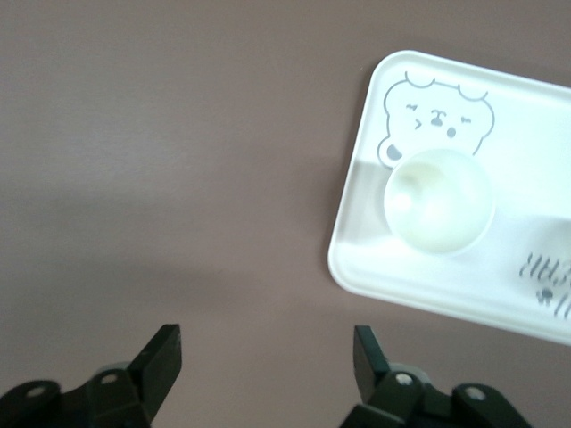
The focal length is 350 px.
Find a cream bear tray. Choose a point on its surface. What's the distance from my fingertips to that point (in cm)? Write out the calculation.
Where the fingertips would meet: at (266, 348), depth ≈ 16.4 cm
Cream bear tray: at (426, 102), depth ≈ 31.4 cm
Ahead = object depth - fingertip depth = 31.4 - 16.4 = 15.0 cm
Right of the fingertips ≈ 13.7 cm
Down from the fingertips ≈ -16.8 cm
Distance = sqrt(ahead^2 + right^2 + down^2) = sqrt(15.0^2 + 13.7^2 + (-16.8)^2) = 26.4 cm
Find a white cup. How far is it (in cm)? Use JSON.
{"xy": [439, 192], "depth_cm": 31.4}
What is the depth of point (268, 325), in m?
0.32
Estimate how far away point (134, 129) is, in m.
0.32
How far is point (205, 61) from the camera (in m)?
0.32
